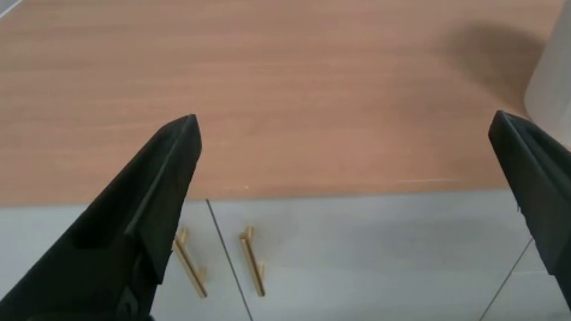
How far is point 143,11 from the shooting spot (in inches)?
28.32

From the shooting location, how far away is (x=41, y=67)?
599 millimetres

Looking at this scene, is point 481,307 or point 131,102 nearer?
point 131,102

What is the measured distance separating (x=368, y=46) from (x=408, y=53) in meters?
0.061

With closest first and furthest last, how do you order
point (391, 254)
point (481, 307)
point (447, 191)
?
point (447, 191), point (391, 254), point (481, 307)

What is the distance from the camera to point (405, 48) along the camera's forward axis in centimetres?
56.9

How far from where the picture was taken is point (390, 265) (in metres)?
0.543

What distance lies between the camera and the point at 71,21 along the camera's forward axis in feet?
2.320

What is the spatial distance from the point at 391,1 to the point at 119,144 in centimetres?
51.9

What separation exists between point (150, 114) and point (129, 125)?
0.029 metres

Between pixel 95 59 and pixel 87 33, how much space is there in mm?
98

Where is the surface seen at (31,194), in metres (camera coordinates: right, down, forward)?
(-0.259, 0.034, 0.425)

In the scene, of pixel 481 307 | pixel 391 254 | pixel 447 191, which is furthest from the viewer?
pixel 481 307

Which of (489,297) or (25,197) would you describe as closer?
(25,197)

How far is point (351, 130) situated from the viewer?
44.9 cm

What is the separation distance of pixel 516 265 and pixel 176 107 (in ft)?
1.734

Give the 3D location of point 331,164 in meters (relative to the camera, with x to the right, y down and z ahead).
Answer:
(0.050, 0.003, 0.414)

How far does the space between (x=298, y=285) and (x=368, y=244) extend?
15.2 cm

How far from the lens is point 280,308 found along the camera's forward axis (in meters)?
0.667

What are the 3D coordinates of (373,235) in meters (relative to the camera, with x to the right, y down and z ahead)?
(0.108, 0.090, 0.476)

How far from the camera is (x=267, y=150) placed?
43.7cm

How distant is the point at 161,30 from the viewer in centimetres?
66.1

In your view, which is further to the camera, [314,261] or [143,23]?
[143,23]
